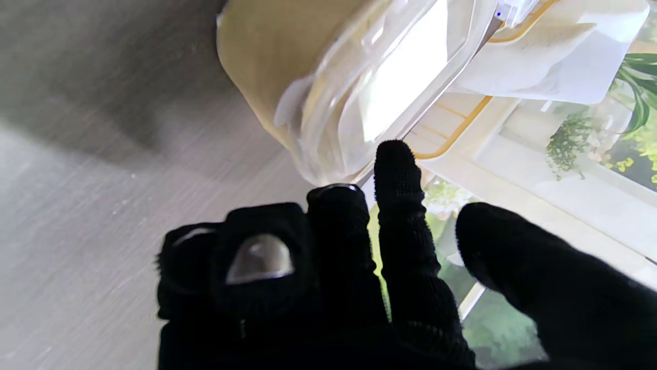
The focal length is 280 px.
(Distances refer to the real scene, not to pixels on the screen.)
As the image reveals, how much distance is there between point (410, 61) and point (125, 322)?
23.9 cm

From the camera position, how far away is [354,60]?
0.332ft

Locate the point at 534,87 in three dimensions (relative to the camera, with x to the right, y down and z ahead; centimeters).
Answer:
(34.0, -16.3, 47.6)

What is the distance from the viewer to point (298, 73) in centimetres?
9.7

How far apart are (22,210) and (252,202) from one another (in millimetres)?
132

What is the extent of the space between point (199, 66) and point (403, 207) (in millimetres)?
101

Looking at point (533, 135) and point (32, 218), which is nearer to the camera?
point (32, 218)

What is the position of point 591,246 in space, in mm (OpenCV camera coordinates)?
(320, 81, 346)

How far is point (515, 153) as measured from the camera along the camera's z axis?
1.390ft

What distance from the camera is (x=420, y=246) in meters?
0.092

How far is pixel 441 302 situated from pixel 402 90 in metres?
0.115

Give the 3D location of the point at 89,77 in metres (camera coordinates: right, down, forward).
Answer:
(-0.079, -0.033, 0.088)

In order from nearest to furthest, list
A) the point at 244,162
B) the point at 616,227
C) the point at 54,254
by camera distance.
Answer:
1. the point at 54,254
2. the point at 244,162
3. the point at 616,227

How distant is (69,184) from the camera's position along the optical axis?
0.102 m

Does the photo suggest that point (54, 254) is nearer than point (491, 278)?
No

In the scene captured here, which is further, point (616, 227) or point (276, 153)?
point (616, 227)

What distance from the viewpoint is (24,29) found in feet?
0.232

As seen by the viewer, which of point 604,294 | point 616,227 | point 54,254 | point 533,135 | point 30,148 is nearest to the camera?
point 604,294

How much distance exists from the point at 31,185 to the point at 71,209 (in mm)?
19

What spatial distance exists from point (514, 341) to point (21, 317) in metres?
0.444

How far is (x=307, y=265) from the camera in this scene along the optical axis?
2.26 inches

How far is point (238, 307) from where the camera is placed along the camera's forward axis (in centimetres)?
5.2

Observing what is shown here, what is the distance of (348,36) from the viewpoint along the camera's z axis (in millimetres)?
95
